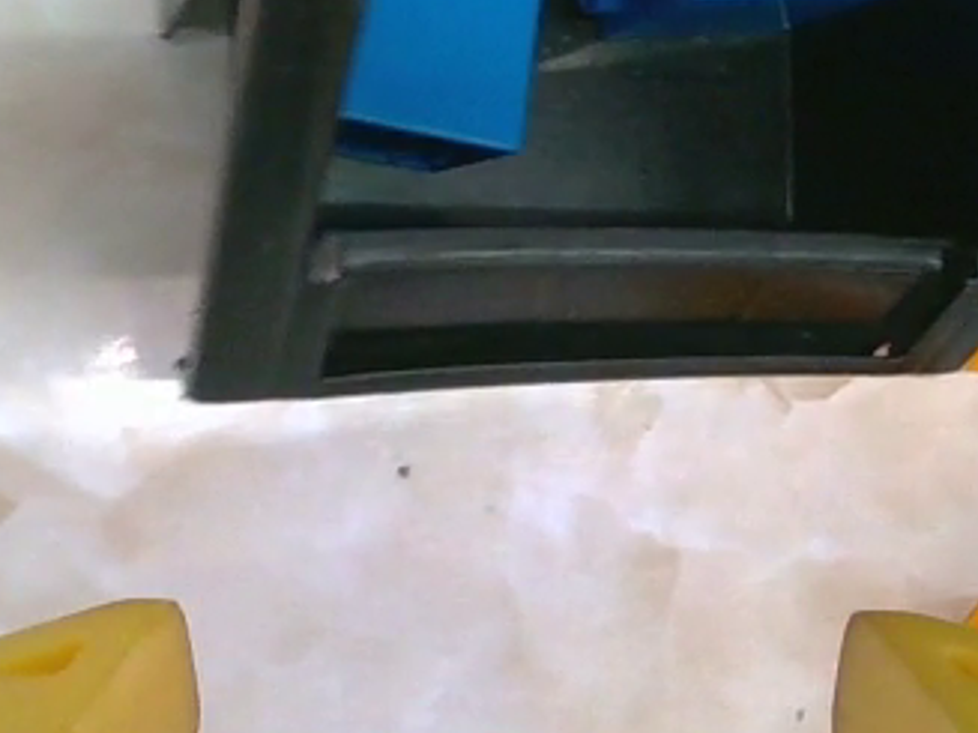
To line the gripper up with the black container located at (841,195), it needs to move 55 mm to the right.
The gripper's remaining advance to be level with the black container is 113 mm.
